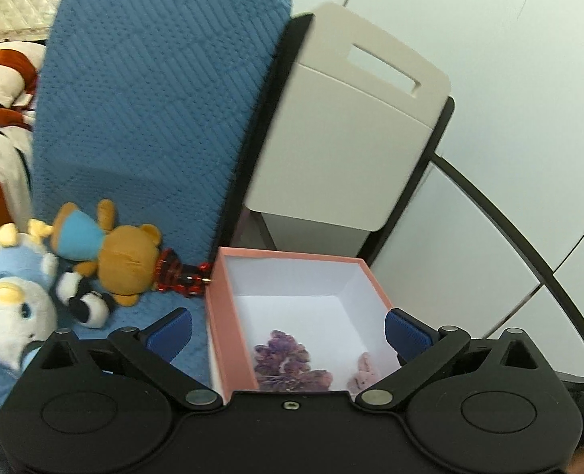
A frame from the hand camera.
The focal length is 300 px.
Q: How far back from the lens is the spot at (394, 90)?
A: 44.2 centimetres.
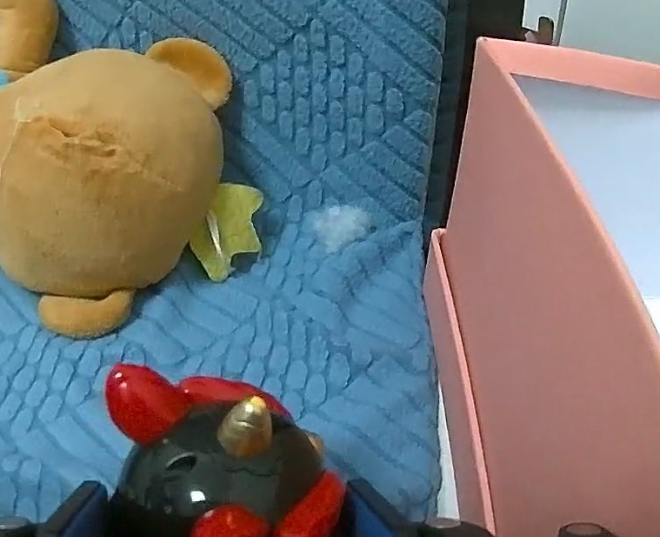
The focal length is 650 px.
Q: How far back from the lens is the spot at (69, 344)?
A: 24.3 centimetres.
